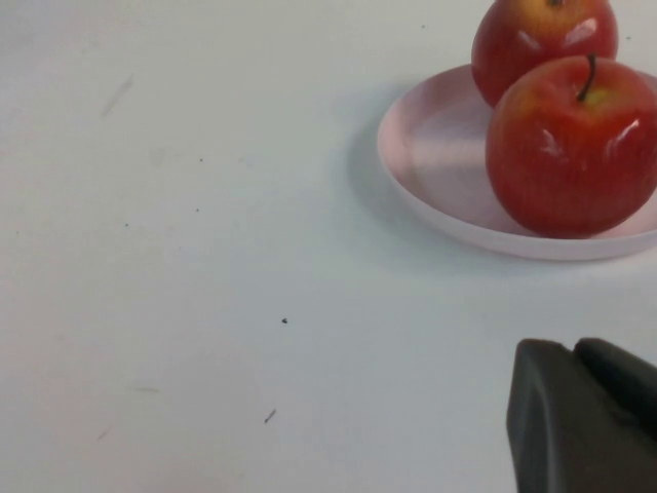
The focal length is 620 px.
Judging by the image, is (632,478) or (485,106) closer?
(632,478)

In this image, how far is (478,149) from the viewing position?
1.214 feet

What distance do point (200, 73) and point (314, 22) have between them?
120 millimetres

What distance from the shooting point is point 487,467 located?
0.744ft

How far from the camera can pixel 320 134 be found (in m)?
0.402

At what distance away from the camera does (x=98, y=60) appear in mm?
510

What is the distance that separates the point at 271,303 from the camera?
0.295 metres

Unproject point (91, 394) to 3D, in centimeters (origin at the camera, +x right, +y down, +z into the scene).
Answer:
(-9.8, 5.7, 26.4)

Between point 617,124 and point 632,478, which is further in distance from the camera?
point 617,124

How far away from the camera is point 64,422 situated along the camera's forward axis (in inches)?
10.01

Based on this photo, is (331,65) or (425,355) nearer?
(425,355)

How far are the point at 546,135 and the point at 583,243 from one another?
54 millimetres

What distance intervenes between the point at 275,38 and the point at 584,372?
0.473m

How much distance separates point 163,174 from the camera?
38.2 cm

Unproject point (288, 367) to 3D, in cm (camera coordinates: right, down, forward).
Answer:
(-1.5, 4.6, 26.6)

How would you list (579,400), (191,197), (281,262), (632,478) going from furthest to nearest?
(191,197)
(281,262)
(579,400)
(632,478)

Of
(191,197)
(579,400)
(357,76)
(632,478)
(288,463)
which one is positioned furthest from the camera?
(357,76)

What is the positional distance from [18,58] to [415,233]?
0.395 meters

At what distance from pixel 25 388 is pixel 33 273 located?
0.248 ft

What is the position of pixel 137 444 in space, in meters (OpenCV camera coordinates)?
(-0.073, 0.072, 0.245)

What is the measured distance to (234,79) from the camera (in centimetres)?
46.7

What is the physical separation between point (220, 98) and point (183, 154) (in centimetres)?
7.3

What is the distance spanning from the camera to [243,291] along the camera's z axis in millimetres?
302
